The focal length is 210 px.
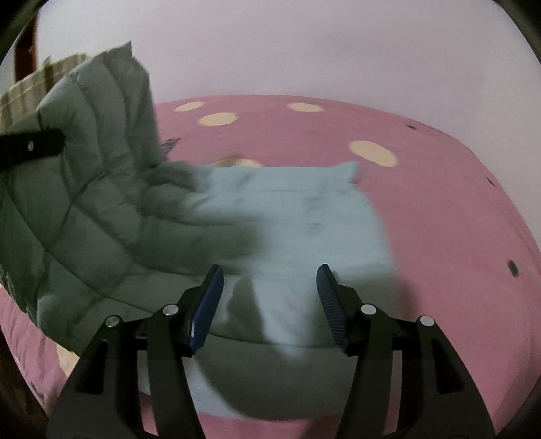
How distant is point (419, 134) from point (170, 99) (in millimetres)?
949

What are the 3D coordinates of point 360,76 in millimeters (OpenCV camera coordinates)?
(304, -489, 546)

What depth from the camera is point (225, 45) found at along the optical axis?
54.5cm

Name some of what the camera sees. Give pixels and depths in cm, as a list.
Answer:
- pink spotted bed (440, 209): 26.6 cm

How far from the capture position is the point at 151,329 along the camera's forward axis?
0.205ft

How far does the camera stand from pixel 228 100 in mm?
623

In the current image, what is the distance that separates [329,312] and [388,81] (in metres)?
0.78

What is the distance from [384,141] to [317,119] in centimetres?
17.9

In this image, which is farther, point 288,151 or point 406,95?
point 406,95

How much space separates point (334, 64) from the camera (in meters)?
0.54

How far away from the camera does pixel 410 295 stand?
0.17 meters

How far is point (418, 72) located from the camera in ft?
1.50

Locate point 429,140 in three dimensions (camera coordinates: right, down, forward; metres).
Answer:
(0.484, -0.245, 0.476)

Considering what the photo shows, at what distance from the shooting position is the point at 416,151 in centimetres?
40.9

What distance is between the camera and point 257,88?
2.142 feet

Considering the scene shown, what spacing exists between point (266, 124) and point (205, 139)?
0.14m

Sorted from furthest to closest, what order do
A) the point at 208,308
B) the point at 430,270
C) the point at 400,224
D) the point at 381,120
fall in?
the point at 381,120 > the point at 400,224 > the point at 430,270 > the point at 208,308

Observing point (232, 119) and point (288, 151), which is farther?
point (232, 119)
